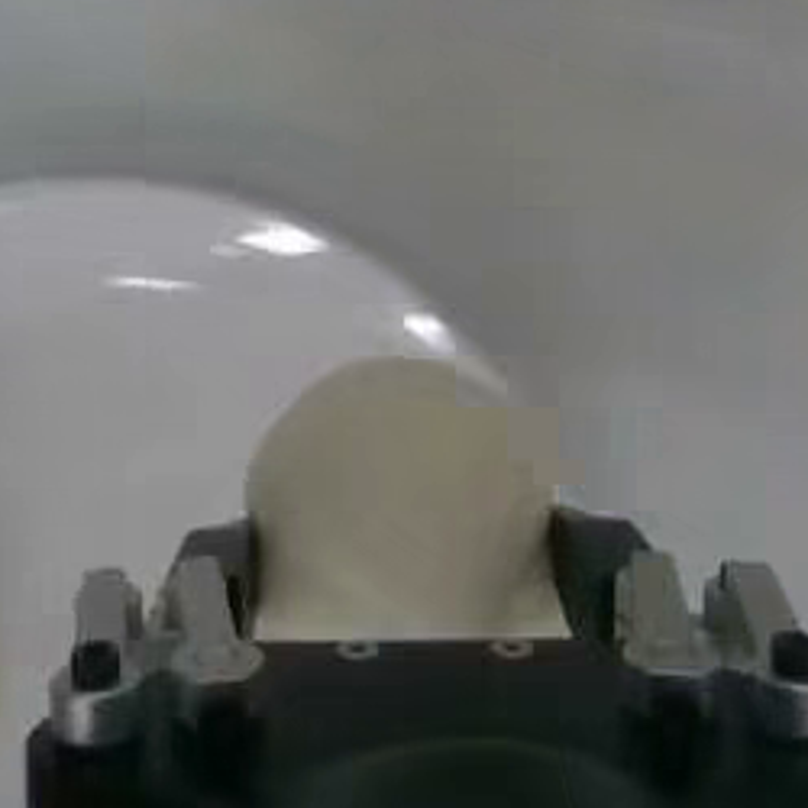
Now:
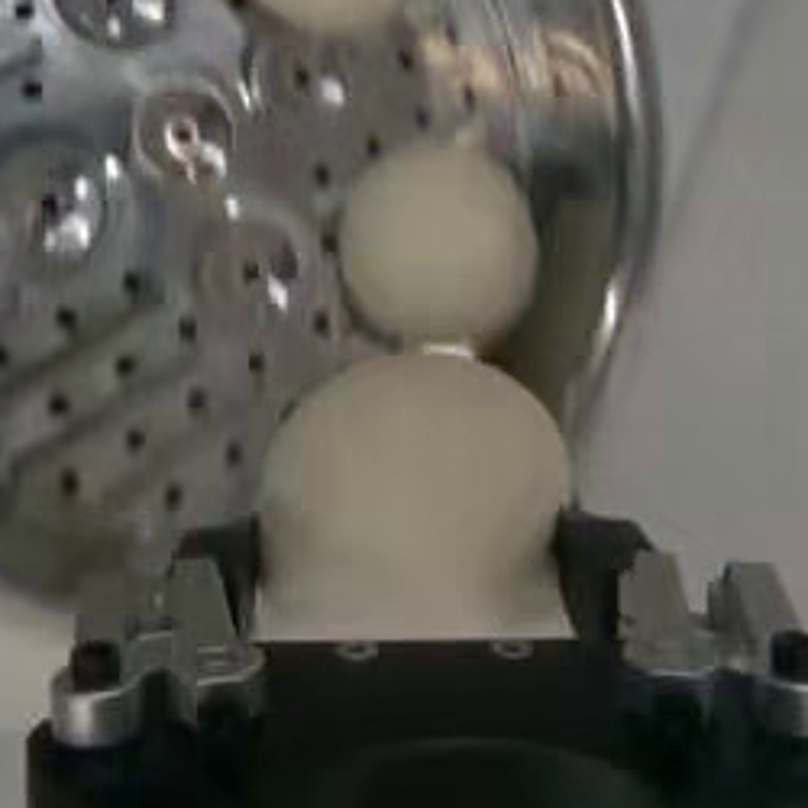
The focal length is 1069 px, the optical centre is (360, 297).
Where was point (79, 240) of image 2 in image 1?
out of view
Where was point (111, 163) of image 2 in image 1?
out of view
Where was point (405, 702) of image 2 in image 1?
on the gripper
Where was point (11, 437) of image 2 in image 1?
out of view
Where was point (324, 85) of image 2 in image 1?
out of view
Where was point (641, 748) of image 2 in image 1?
on the gripper
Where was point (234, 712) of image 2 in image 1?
on the gripper
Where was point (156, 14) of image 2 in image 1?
out of view
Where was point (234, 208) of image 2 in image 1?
out of view
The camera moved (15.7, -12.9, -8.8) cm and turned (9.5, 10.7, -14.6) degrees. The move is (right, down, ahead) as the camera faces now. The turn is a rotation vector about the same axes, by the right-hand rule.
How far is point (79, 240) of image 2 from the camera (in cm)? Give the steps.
Match in image 1: out of view, so can't triangulate
Depth: about 34.8 cm
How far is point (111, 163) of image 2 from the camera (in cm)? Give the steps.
Match in image 1: out of view, so can't triangulate
Depth: about 35.4 cm
